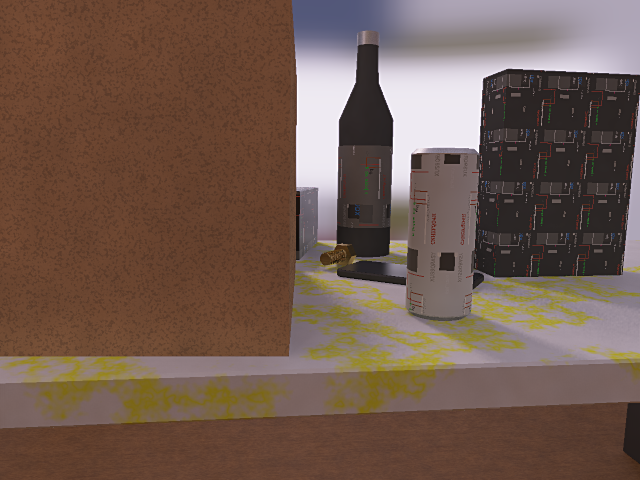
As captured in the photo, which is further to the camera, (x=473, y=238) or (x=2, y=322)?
(x=473, y=238)

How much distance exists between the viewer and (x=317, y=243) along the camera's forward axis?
0.812 metres

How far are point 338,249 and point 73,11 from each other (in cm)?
39.9

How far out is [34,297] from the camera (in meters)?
0.305

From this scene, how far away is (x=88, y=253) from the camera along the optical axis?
30.2 cm

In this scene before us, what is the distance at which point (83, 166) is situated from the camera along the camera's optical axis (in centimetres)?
29.5

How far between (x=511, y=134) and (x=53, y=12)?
0.441 meters

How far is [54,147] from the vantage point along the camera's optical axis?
293 millimetres

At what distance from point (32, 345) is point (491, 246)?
45.7 centimetres

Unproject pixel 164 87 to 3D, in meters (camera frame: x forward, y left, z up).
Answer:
(0.291, 0.090, 0.088)

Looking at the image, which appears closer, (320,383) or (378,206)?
(320,383)

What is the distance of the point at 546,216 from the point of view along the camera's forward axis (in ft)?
1.845

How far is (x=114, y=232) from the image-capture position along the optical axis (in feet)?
0.988

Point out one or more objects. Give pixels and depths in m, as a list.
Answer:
- box (555, 172): 0.557 m
- can (441, 232): 0.383 m

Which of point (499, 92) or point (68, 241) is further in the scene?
point (499, 92)

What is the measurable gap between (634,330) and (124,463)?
162.2 cm

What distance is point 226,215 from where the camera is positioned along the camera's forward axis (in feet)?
0.990

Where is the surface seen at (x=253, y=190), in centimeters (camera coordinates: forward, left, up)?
(30.0, 4.0, 3.0)
